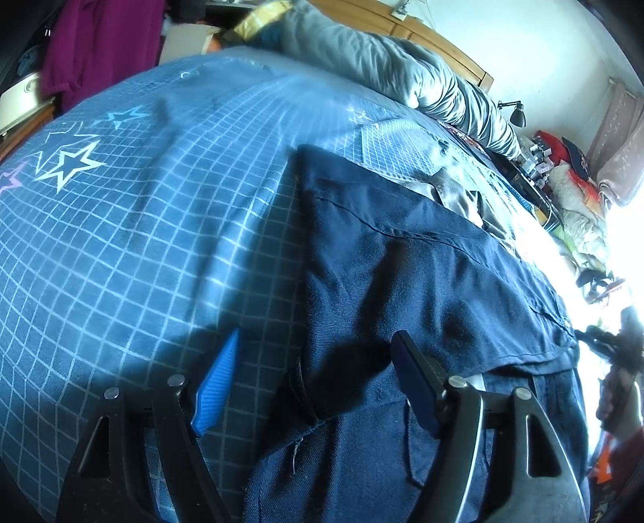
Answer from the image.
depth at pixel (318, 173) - 20 cm
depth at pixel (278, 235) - 16 cm
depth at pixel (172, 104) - 21 cm
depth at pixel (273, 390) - 10 cm
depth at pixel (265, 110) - 27 cm
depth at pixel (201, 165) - 17 cm
